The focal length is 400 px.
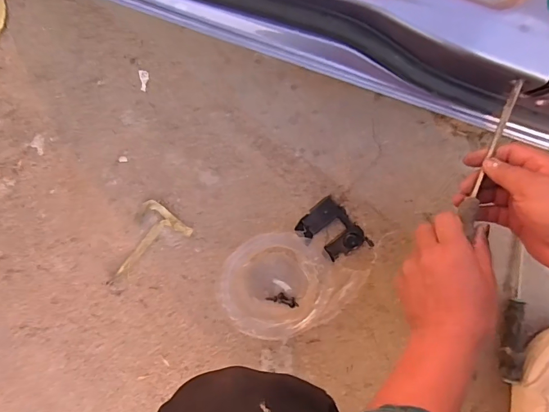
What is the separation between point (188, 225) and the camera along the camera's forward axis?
1.964ft

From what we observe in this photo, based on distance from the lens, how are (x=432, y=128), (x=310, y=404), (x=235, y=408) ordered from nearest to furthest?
(x=235, y=408) < (x=310, y=404) < (x=432, y=128)

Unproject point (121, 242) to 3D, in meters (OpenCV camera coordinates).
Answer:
(-0.244, 0.059, 0.608)

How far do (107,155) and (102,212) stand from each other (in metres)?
0.090

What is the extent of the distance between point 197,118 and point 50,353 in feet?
1.505

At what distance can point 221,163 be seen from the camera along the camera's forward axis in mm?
601

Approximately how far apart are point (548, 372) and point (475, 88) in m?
0.392

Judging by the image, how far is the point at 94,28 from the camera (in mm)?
590

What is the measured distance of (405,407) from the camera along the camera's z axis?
1.075ft

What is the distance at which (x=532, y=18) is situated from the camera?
1.457ft

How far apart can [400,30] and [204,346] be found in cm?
50.5

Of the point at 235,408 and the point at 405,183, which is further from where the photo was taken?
the point at 405,183

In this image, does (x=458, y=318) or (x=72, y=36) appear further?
(x=72, y=36)

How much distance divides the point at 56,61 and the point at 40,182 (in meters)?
0.192

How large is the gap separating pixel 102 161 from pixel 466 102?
0.515m

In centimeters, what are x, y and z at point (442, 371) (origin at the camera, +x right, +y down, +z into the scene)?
(14.8, 14.7, 36.1)

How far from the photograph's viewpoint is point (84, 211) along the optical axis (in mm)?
602

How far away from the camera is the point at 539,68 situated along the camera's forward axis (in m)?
0.458

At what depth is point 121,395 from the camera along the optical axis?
2.086 feet

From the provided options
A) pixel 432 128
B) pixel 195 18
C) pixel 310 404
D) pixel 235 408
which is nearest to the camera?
pixel 235 408

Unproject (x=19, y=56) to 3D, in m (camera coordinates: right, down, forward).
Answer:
(-0.402, -0.236, 0.601)

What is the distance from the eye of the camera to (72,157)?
0.603m

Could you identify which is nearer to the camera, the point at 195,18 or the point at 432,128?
the point at 195,18
